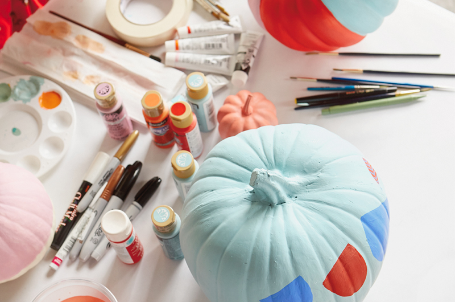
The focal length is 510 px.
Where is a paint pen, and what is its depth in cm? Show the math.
Position in the image: (111, 205)
Edge pixels: (81, 260), (138, 162)
Size in pixels = sqrt((138 - 81)^2 + (260 - 162)^2) = 113 px
True size: about 13.9 cm
Depth = focal length * true size / size in pixels = 510 * 13.9 / 113 = 62.7 cm
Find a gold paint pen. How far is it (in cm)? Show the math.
Position in the image: (108, 170)
Edge pixels: (78, 211), (137, 131)
Size in pixels = sqrt((137 - 78)^2 + (211 - 131)^2) = 99 px
True size: about 12.6 cm
Depth = focal length * true size / size in pixels = 510 * 12.6 / 99 = 64.9 cm
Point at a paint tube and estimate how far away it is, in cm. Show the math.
Position in the image: (203, 45)
Edge pixels: (165, 45), (234, 44)
Size in pixels = sqrt((234 - 165)^2 + (45 - 44)^2) = 69 px
True size: about 9.6 cm
Depth = focal length * true size / size in pixels = 510 * 9.6 / 69 = 71.0 cm
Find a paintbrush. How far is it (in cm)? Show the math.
Position in the image: (371, 54)
Edge pixels: (306, 53), (439, 55)
Size in pixels = sqrt((439 - 306)^2 + (55 - 53)^2) = 133 px
True size: about 18.4 cm
Depth = focal length * true size / size in pixels = 510 * 18.4 / 133 = 70.6 cm
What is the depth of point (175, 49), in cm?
72.1
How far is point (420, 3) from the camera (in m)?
0.73
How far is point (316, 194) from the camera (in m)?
0.49
